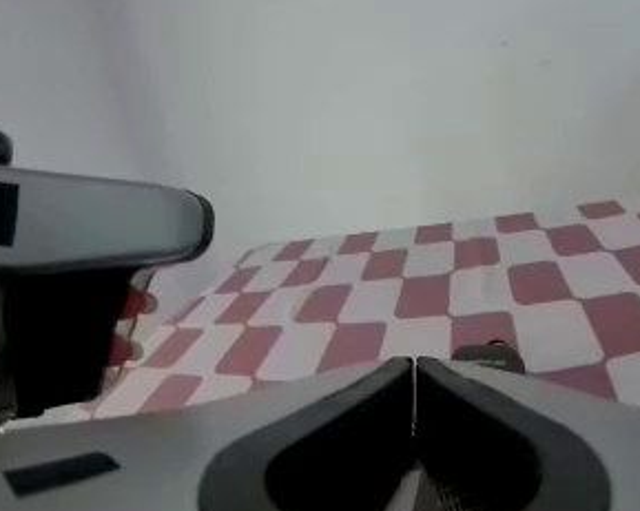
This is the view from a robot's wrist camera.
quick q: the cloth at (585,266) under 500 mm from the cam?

Yes

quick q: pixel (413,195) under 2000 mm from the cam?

Yes

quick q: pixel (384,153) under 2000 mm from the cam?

Yes

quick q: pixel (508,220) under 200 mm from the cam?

No

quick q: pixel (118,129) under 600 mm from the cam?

No

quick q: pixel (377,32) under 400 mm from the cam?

No

